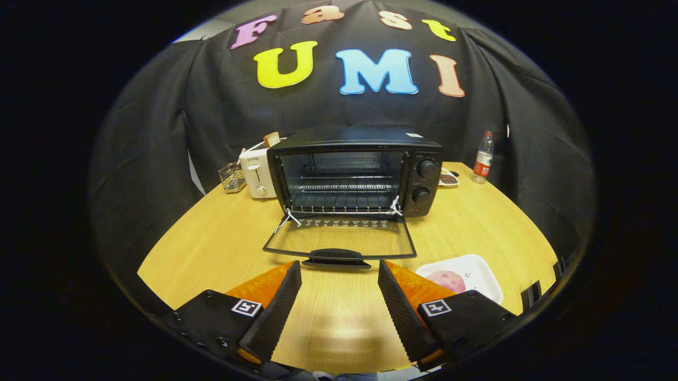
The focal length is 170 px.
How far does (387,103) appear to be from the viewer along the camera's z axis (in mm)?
637

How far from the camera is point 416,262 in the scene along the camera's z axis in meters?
0.273

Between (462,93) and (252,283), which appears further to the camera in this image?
(462,93)

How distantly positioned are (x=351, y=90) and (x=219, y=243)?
0.795m

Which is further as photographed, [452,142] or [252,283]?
[452,142]

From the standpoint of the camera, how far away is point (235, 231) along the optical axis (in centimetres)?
38.7

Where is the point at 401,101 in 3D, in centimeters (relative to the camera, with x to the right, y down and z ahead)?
(25.6, -48.3, 62.4)

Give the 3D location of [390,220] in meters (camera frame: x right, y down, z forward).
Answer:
(0.101, 0.057, 0.366)

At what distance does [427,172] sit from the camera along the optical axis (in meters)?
0.292

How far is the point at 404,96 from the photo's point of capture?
608 millimetres

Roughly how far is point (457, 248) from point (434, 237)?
5.9 cm

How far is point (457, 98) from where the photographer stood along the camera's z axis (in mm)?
568

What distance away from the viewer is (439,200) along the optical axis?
42.7 cm

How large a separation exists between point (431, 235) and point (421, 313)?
300 mm

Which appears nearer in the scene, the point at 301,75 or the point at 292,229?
the point at 292,229

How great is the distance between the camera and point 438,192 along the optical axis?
46.0 cm

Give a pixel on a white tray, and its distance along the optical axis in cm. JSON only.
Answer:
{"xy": [479, 269], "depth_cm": 21.9}

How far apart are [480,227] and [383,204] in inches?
9.94

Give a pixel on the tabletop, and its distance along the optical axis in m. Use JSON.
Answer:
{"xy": [212, 248], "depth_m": 0.321}
